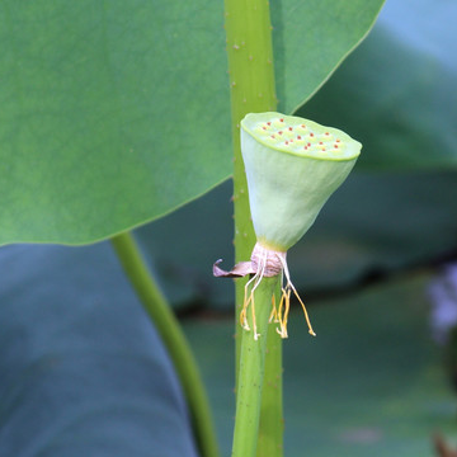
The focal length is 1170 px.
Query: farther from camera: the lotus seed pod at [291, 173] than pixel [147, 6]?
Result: No
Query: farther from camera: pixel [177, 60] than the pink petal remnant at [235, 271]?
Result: Yes
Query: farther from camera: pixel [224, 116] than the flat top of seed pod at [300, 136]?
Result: Yes
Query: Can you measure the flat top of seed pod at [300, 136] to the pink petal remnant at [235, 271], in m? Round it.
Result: 0.08
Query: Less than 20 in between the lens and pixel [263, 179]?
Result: No
